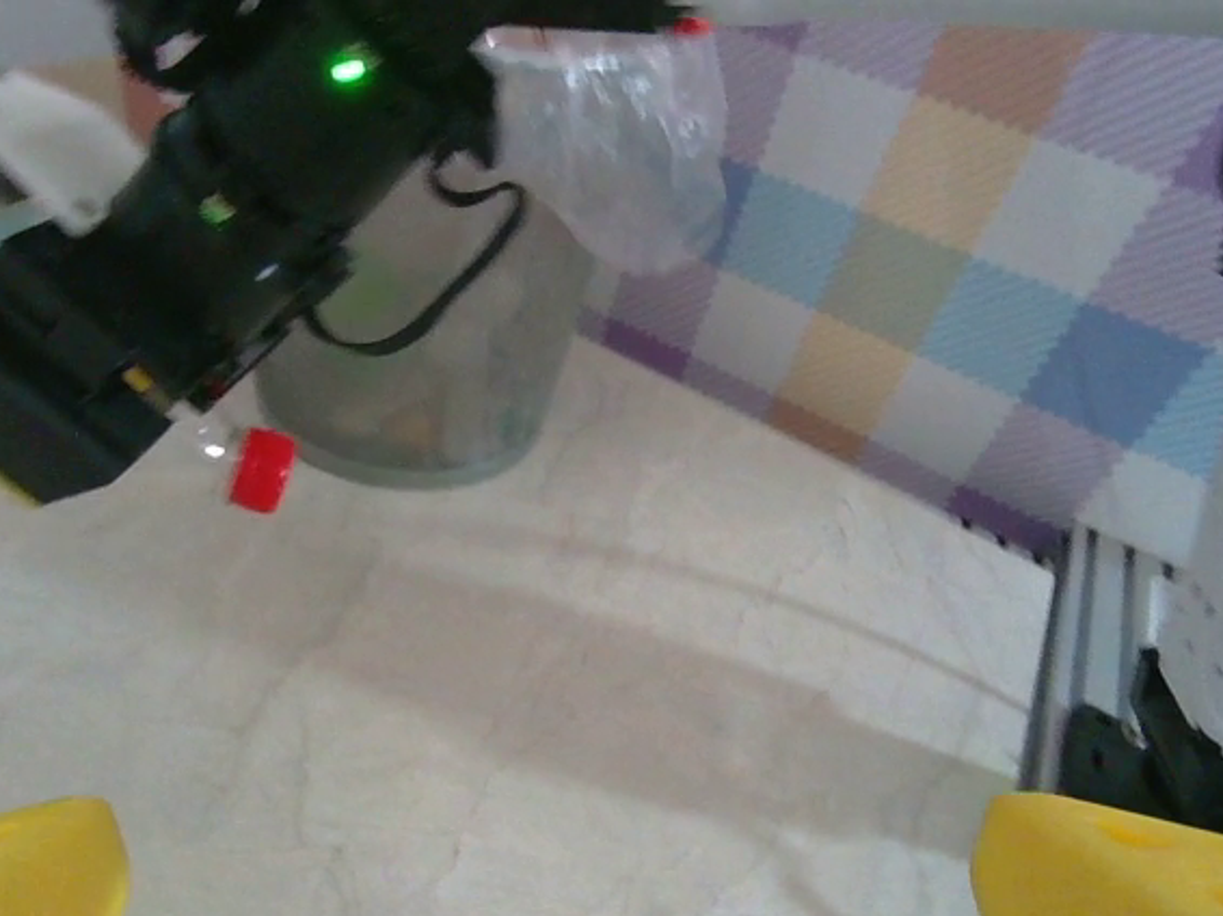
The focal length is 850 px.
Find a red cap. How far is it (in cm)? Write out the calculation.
Location: (266, 452)
Endpoints: (253, 511), (273, 431)
Span in the image = √((273 - 253)² + (511 - 431)²) = 82 px
True span ≈ 3.1 cm
Depth = focal length × true span / span in the image = 850 × 3.1 / 82 = 32.1 cm
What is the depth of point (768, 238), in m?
0.702
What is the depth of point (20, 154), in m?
0.243
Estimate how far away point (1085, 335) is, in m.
0.619
